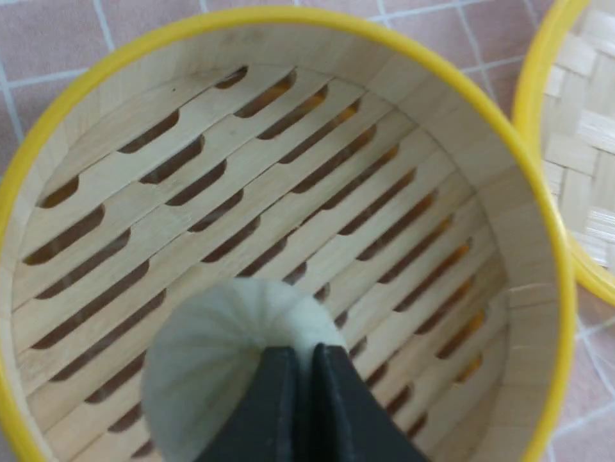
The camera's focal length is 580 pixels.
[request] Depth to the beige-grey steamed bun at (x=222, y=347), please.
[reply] 0.120 m
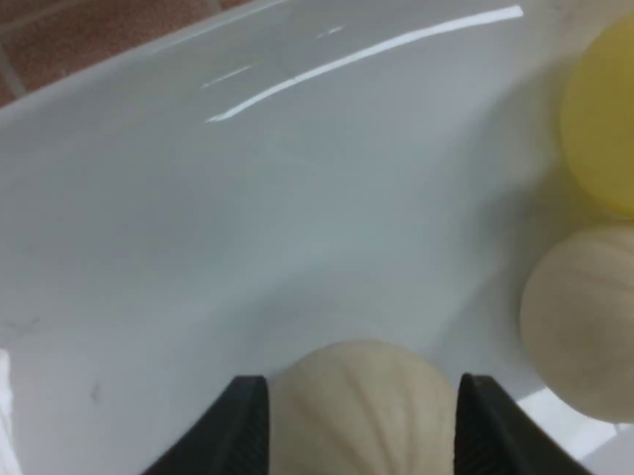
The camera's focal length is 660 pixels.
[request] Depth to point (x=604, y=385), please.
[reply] 0.158 m
